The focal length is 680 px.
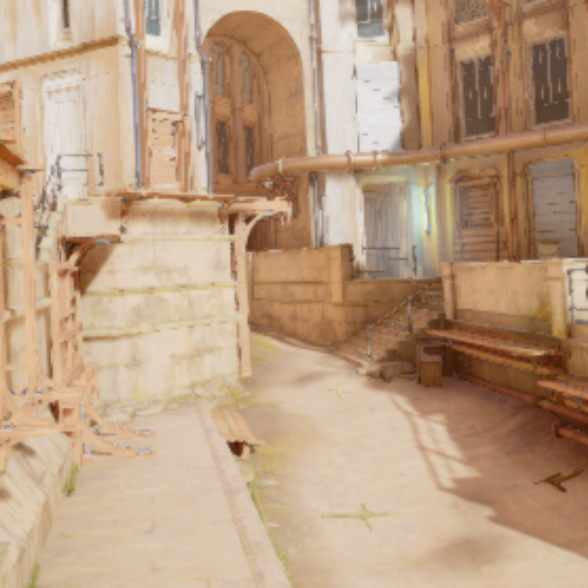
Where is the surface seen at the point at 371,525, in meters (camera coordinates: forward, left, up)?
(11.41, -1.11, -3.65)

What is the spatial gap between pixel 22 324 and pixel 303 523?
557cm

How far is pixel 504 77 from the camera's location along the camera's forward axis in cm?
2256

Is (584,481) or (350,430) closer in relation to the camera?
(584,481)

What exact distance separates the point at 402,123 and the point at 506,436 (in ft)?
43.3

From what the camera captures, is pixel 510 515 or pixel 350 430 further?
pixel 350 430

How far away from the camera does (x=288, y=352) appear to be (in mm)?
21934

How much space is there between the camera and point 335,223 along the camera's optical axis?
23.6 m

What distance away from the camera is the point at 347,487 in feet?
42.1

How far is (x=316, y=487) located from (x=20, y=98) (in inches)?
559

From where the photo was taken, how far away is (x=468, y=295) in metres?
17.8

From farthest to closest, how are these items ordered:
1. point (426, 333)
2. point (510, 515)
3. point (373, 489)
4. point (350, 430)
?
point (426, 333) → point (350, 430) → point (373, 489) → point (510, 515)

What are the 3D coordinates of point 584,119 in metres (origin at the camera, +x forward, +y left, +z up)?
(21.43, -8.33, 5.24)

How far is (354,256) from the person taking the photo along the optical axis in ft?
73.0

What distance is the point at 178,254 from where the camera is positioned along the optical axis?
16924mm

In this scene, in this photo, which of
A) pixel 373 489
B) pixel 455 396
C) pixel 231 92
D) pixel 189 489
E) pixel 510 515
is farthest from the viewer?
pixel 231 92

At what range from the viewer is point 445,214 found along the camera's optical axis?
951 inches

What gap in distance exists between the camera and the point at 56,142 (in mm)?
18817

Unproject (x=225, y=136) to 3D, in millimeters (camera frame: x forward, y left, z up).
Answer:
(33102, 3565, 7891)

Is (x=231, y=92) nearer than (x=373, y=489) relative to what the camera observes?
No

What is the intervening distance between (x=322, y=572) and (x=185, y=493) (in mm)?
2212

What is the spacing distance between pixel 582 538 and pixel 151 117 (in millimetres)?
14088

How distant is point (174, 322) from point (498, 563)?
8.91 meters
